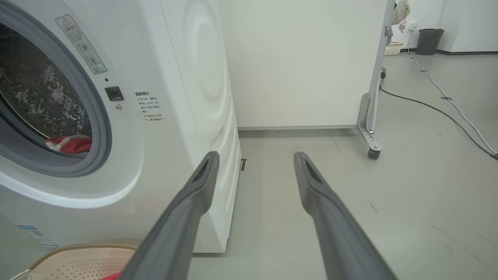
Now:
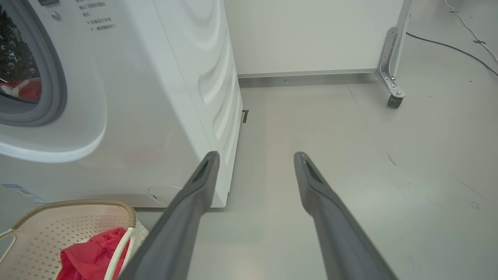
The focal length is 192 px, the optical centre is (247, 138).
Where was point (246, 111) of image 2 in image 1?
[244, 160]
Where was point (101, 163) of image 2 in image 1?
[122, 209]
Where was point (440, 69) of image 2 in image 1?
[413, 123]
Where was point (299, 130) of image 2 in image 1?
[292, 178]
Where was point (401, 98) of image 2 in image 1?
[379, 151]
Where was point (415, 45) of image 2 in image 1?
[390, 102]
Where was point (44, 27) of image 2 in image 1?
[108, 111]
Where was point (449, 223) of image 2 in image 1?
[425, 266]
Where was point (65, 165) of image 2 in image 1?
[89, 210]
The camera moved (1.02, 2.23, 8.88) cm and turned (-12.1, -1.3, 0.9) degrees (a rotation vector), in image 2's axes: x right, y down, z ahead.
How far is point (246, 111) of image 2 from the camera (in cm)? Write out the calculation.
In image 1: (244, 160)
Lens distortion: small
With the camera's turn undone = (244, 160) rotated by (12.1, 1.3, -0.9) degrees = (248, 119)
Parallax in y = 119 - 111 = 8 px, too small to triangulate
Depth ~ 75.9 cm
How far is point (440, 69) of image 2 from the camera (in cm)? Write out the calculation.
In image 1: (413, 123)
Lens distortion: too large to triangulate
Depth ~ 82.0 cm
